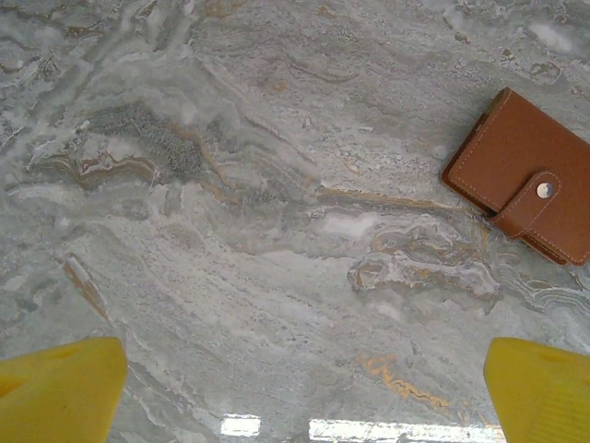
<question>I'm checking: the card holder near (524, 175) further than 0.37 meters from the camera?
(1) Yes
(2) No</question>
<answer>2</answer>
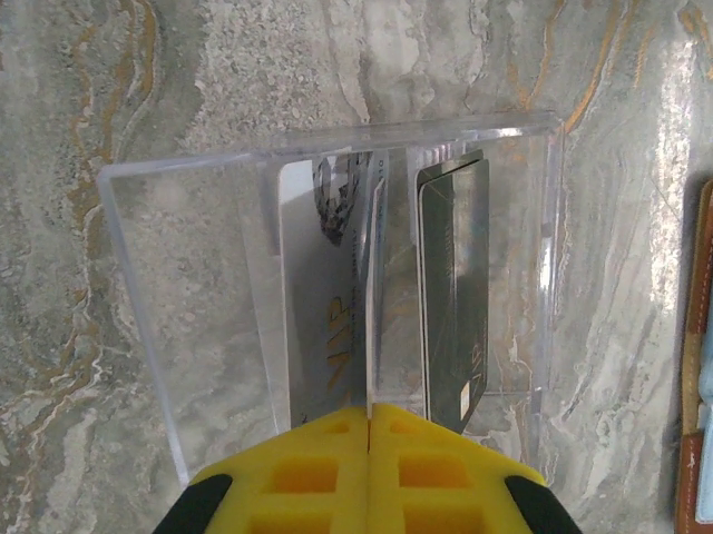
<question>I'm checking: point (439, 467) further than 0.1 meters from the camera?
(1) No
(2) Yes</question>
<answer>1</answer>
